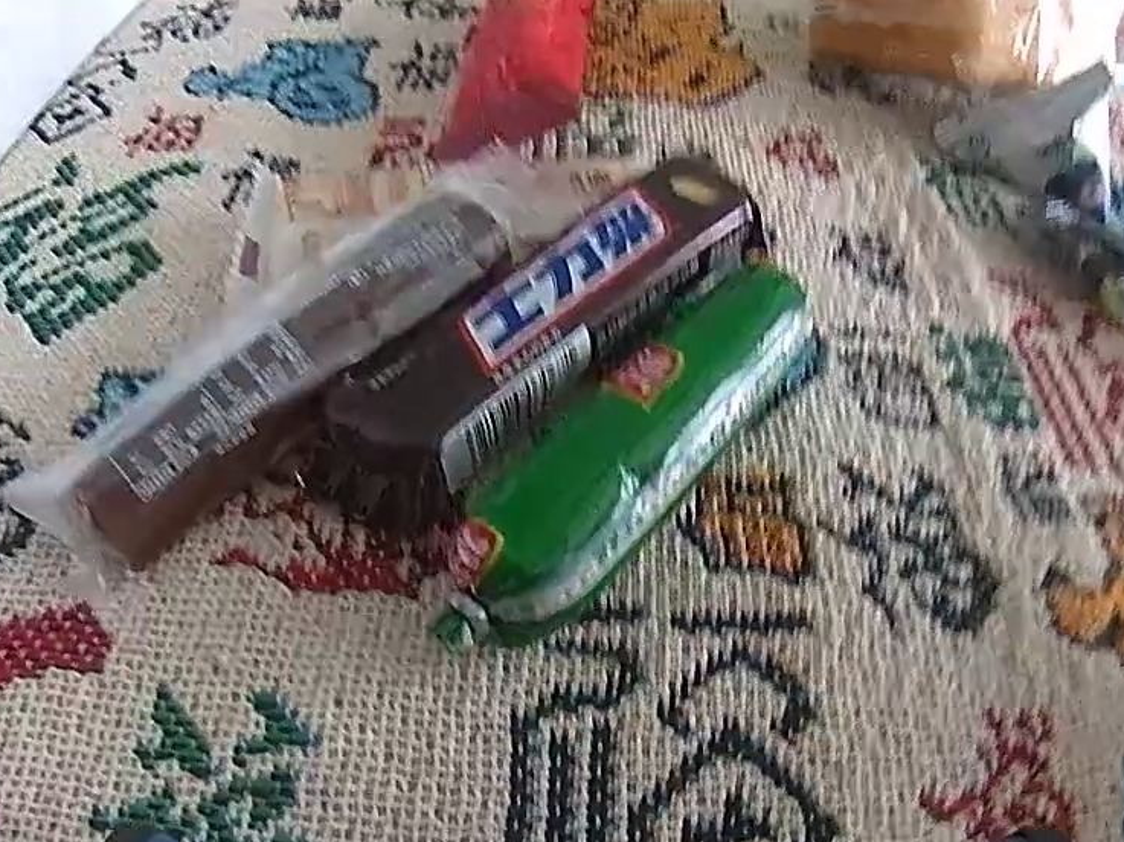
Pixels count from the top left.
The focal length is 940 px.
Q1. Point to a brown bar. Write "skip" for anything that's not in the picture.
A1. x=281, y=368

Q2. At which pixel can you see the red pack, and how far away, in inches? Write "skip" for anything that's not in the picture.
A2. x=525, y=48, 8.2 inches

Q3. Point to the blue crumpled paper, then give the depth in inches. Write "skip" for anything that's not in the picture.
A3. skip

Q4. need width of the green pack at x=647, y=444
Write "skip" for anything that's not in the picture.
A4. 0.9 inches

